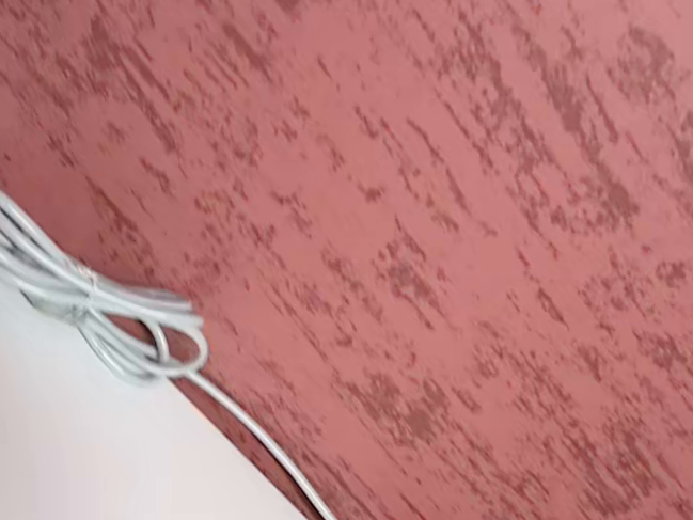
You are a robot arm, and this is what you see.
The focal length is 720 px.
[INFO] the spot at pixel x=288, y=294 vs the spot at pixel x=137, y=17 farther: The spot at pixel x=288, y=294
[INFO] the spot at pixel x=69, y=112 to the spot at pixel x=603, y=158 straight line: 29.8 centimetres
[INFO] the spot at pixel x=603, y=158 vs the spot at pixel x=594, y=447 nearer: The spot at pixel x=603, y=158
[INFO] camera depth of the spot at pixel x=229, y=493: 48.2 centimetres
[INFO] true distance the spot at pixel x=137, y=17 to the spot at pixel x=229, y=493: 28.8 centimetres
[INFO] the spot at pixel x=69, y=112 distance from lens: 43.1 centimetres
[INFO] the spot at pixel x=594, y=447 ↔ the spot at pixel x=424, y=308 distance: 15.3 centimetres
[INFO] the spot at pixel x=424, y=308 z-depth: 48.3 centimetres
